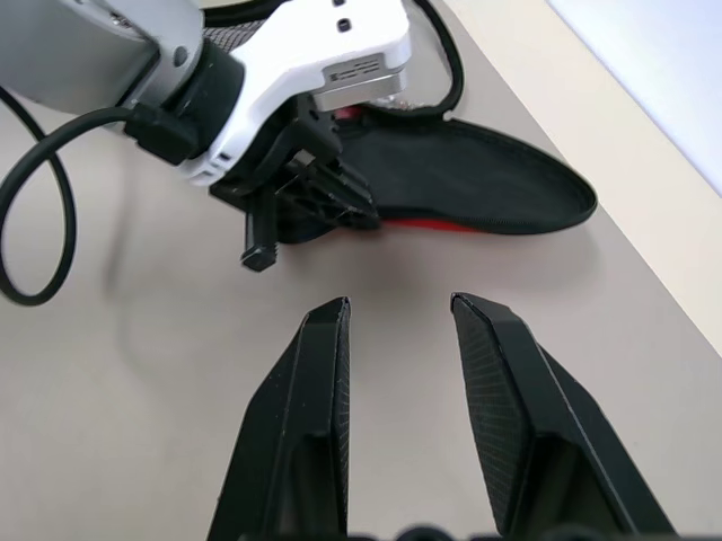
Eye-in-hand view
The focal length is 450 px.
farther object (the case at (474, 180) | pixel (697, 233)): Pixel (697, 233).
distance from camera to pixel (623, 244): 40.3 centimeters.
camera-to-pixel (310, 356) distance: 7.2 centimeters.
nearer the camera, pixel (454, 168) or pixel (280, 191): Pixel (280, 191).
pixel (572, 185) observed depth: 38.8 centimeters.
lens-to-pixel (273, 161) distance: 20.3 centimeters.
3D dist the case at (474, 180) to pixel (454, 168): 2.0 centimeters.
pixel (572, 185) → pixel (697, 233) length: 17.9 centimeters.
